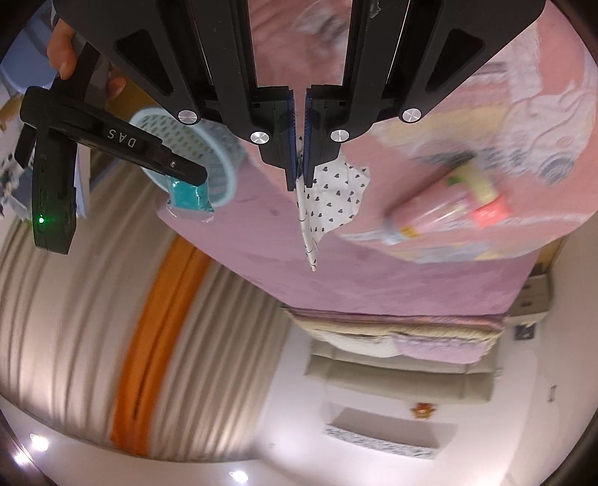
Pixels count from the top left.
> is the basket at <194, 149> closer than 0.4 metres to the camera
no
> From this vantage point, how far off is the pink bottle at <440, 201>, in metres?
0.21 metres
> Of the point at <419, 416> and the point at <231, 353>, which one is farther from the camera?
the point at <231, 353>
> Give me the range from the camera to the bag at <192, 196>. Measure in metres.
0.19 metres
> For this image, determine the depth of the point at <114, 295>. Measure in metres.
1.28 metres
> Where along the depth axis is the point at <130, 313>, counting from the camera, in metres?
1.34 metres
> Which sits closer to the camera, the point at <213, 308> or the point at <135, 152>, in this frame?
the point at <135, 152>
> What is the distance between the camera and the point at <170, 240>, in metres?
1.71 metres
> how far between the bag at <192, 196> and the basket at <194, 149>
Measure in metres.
0.44 metres
